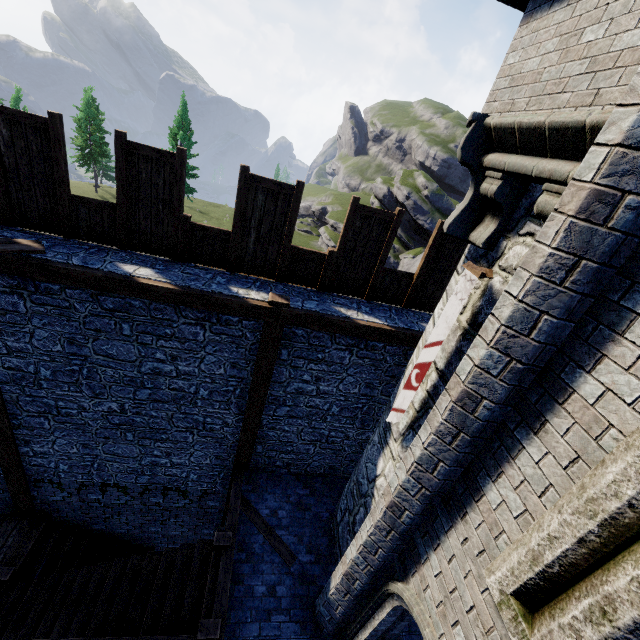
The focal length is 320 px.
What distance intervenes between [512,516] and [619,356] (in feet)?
5.80

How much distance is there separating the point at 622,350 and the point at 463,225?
2.40 m

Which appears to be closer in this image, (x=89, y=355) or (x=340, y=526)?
(x=89, y=355)

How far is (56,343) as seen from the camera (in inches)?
236

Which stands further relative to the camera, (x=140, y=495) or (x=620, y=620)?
(x=140, y=495)

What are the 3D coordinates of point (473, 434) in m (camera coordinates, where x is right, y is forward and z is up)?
(1.58, 3.30, -1.18)

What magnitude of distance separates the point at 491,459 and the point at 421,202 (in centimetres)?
5137

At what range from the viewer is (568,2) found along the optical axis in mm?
2951

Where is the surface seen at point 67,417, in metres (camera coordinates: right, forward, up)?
(-5.48, 6.95, -2.12)

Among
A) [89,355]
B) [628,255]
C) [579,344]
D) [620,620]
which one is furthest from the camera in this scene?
[89,355]

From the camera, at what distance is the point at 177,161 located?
5.48 metres

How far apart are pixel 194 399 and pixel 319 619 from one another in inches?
190

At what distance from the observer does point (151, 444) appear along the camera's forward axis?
761 centimetres

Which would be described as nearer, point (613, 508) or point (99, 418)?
point (613, 508)

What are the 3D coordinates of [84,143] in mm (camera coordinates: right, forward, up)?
(-33002, 44844, 24734)

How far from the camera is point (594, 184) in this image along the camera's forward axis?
230cm

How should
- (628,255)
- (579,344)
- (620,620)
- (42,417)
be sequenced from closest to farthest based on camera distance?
(620,620)
(628,255)
(579,344)
(42,417)

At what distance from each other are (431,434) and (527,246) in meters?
2.34

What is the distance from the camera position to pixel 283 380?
22.9 ft

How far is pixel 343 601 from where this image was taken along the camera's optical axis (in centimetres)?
536

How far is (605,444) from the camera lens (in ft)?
7.91

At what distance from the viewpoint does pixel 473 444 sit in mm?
3404

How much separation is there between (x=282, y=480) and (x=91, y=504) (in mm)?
5190
